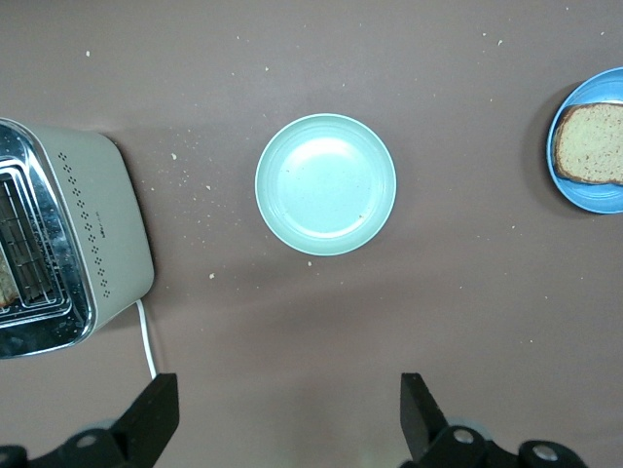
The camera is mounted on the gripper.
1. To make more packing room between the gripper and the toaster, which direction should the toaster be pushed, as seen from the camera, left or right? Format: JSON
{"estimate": "left"}
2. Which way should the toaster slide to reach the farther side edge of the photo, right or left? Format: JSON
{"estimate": "right"}
